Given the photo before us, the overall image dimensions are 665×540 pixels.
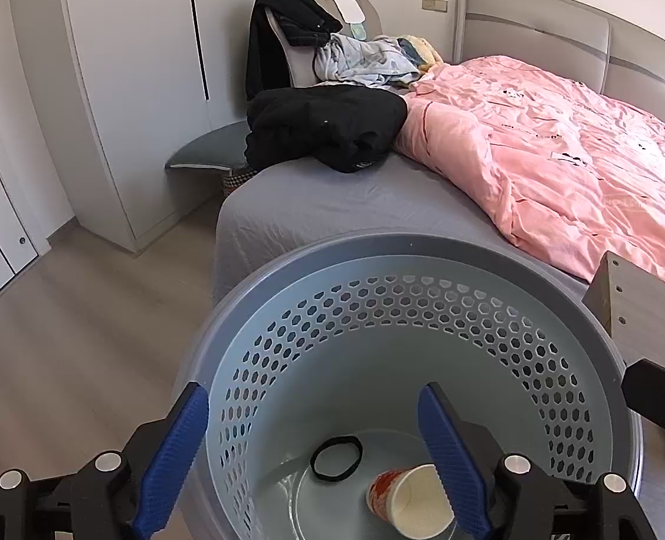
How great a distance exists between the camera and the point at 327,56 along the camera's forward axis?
135.3 centimetres

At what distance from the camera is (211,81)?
4.232ft

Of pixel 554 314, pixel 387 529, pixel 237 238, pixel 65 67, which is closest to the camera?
pixel 554 314

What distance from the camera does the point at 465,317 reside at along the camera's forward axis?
279mm

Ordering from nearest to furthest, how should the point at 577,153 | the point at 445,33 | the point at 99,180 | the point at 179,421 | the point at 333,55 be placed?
the point at 179,421, the point at 577,153, the point at 99,180, the point at 333,55, the point at 445,33

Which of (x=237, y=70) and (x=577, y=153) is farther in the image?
(x=237, y=70)

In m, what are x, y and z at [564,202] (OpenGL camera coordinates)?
(0.422, 0.132, -0.556)

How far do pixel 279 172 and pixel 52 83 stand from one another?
1.018 m

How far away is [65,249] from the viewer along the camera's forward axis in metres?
1.342

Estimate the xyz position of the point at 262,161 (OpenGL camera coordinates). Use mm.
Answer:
(-150, 239, -762)

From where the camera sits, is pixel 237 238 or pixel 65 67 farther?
pixel 65 67

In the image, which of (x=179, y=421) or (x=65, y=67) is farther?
(x=65, y=67)

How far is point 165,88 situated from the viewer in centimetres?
111.7

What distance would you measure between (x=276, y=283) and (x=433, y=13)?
2460 mm

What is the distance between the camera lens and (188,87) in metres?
1.204

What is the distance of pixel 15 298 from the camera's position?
111.2cm

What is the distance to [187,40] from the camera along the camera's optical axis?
1.100m

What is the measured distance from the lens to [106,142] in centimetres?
99.6

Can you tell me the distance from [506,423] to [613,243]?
16.03 inches

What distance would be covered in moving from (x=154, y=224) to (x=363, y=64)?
42.95 inches

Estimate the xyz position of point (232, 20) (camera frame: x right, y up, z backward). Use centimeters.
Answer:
(-39.7, 107.2, -123.0)

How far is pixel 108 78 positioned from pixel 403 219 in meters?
1.054

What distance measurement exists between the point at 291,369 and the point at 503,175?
486 millimetres
